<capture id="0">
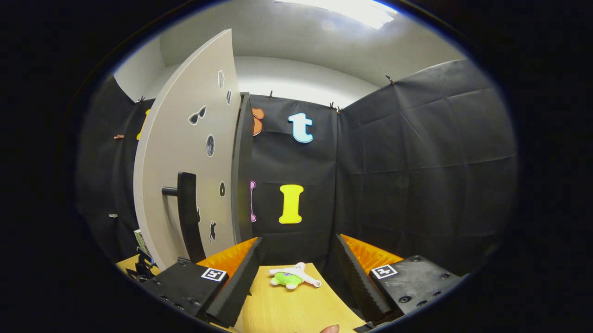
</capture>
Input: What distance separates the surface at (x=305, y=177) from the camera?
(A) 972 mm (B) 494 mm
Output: A
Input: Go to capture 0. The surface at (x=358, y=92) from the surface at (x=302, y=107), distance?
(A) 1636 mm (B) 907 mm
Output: B
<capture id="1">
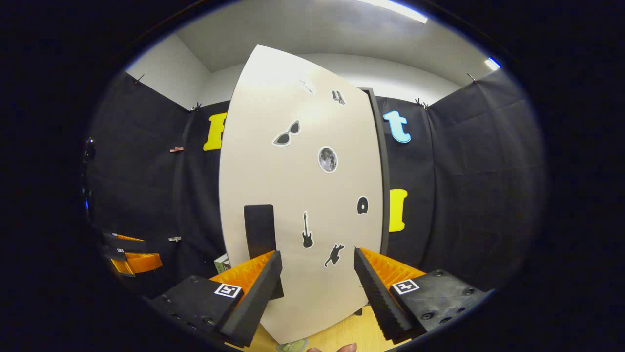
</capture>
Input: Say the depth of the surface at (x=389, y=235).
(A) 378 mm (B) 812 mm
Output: B
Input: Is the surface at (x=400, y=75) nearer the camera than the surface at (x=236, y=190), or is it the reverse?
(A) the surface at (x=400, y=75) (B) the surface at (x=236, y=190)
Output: B
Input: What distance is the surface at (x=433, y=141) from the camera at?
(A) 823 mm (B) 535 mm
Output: A
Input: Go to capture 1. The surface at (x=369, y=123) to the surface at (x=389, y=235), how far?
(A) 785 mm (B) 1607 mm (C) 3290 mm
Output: A
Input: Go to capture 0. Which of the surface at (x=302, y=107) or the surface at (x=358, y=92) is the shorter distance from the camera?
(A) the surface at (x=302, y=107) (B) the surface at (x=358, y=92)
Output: A
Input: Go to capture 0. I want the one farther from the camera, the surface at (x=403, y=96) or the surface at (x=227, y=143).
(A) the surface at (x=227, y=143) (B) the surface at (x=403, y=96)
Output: B
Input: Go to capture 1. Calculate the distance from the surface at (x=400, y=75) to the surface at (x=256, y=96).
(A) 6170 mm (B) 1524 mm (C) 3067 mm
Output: B
